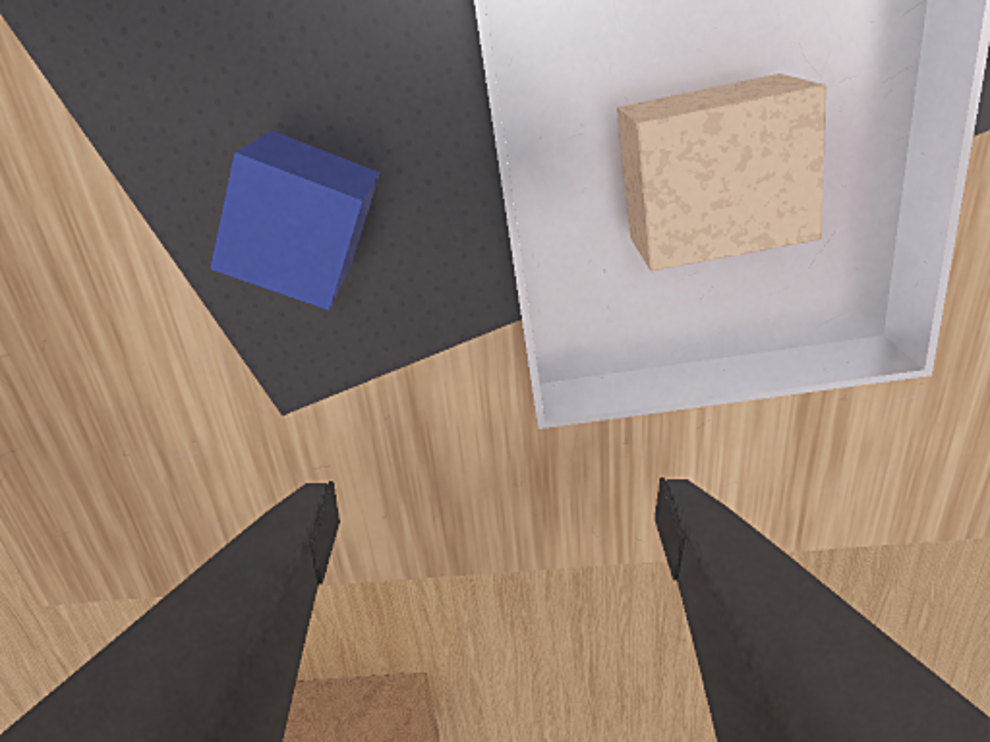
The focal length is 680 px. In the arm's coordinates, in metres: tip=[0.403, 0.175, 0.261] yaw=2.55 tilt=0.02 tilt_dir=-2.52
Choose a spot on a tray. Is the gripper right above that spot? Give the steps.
Tray: pixel (749, 302)
Where the gripper would land: (491, 253)
Offset right in the image ≈ 0.115 m
Offset up in the image ≈ -0.024 m
Image right, in the arm's axes = (cos(yaw), sin(yaw)) = (cos(2.55), sin(2.55)) = (-0.830, 0.558)
Image up, in the arm's axes = (-sin(yaw), cos(yaw)) = (-0.558, -0.830)
Move = offset right * image right + offset up * image up = 0.115 * (-0.830, 0.558) + (-0.024) * (-0.558, -0.830) = (-0.082, 0.084) m
Goal = tip + move = (0.403, 0.175) + (-0.082, 0.084) = (0.321, 0.259) m
Distance to move = sqrt((-0.082)^2 + 0.084^2) = 0.117 m
Lined up (within 0.02 m)? 0.117 >= 0.02, so no
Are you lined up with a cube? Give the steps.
Cube: pixel (292, 219)
Where the gripper would land: (491, 253)
Offset right in the image ≈ -0.070 m
Offset up in the image ≈ 0.029 m
Image right, in the arm's axes = (cos(yaw), sin(yaw)) = (cos(2.55), sin(2.55)) = (-0.830, 0.558)
Image up, in the arm's axes = (-sin(yaw), cos(yaw)) = (-0.558, -0.830)
Move = offset right * image right + offset up * image up = -0.070 * (-0.830, 0.558) + 0.029 * (-0.558, -0.830) = (0.042, -0.063) m
Goal = tip + move = (0.403, 0.175) + (0.042, -0.063) = (0.445, 0.112) m
Distance to move = sqrt(0.042^2 + (-0.063)^2) = 0.076 m
Lined up (within 0.02 m)? 0.076 >= 0.02, so no
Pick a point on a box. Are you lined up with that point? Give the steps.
Box: pixel (724, 171)
Where the gripper would land: (491, 253)
Offset right in the image ≈ 0.081 m
Offset up in the image ≈ 0.043 m
Image right, in the arm's axes = (cos(yaw), sin(yaw)) = (cos(2.55), sin(2.55)) = (-0.830, 0.558)
Image up, in the arm's axes = (-sin(yaw), cos(yaw)) = (-0.558, -0.830)
Move = offset right * image right + offset up * image up = 0.081 * (-0.830, 0.558) + 0.043 * (-0.558, -0.830) = (-0.091, 0.010) m
Goal = tip + move = (0.403, 0.175) + (-0.091, 0.010) = (0.312, 0.185) m
Distance to move = sqrt((-0.091)^2 + 0.010^2) = 0.092 m
Lined up (within 0.02 m)? 0.092 >= 0.02, so no
